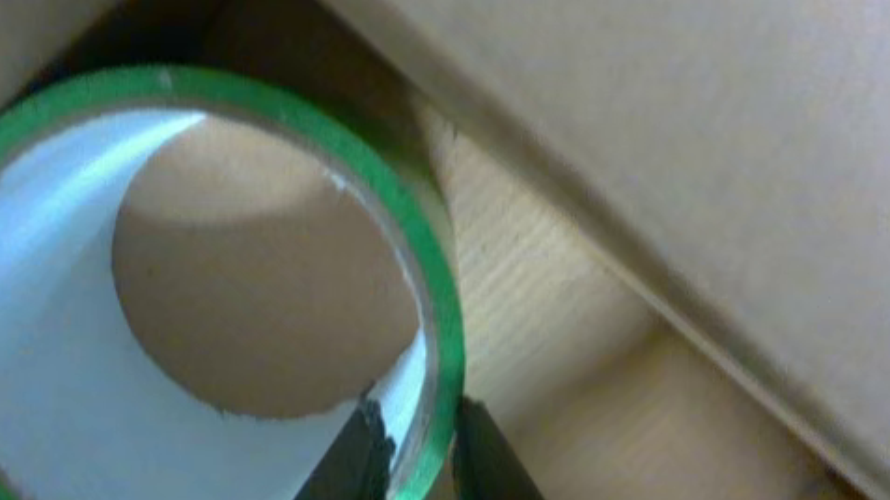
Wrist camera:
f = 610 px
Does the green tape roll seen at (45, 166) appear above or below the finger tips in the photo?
above
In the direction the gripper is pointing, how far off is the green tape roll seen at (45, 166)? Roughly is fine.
2 cm
